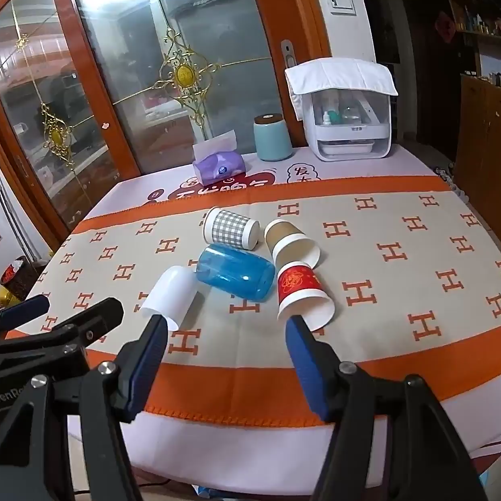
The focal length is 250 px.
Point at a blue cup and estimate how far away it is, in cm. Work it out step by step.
Position in the image: (244, 275)
Endpoints: (199, 258), (271, 284)
Apparent span = √((271 − 199)² + (284 − 258)²) = 77 px
Actual span ≈ 11.4 cm
Depth = focal length × actual span / apparent span = 250 × 11.4 / 77 = 37.0 cm
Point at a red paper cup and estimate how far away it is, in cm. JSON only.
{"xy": [302, 296], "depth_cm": 26.6}
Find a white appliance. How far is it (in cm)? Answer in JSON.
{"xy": [340, 97], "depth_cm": 50.9}
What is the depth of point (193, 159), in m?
0.896
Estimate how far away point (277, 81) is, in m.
0.642
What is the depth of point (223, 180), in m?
0.686
